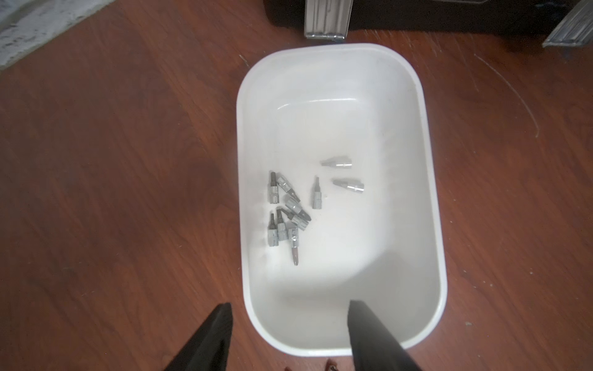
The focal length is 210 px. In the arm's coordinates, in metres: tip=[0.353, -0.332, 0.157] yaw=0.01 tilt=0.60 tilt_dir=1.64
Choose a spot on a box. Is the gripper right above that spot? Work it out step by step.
Box: pixel (430, 192)
Where the gripper would land: (297, 255)
Gap right in the picture: about 0.126 m
Gap up in the picture: about 0.061 m
Picture right, in the arm's axes = (cos(yaw), sin(yaw)) = (cos(0.01), sin(0.01)) = (1.000, 0.010)
Picture up, in the arm's axes = (-sin(yaw), cos(yaw)) = (-0.010, 1.000)
Move = gap right * picture right + gap up * picture up = 0.126 * (1.000, 0.010) + 0.061 * (-0.010, 1.000) = (0.125, 0.062) m
New position = tip + move = (0.353, -0.332) + (0.125, 0.062) = (0.478, -0.270) m
Length of the move = sqrt(0.125^2 + 0.062^2) = 0.140 m
Lined up (within 0.02 m)? 0.140 >= 0.02, so no
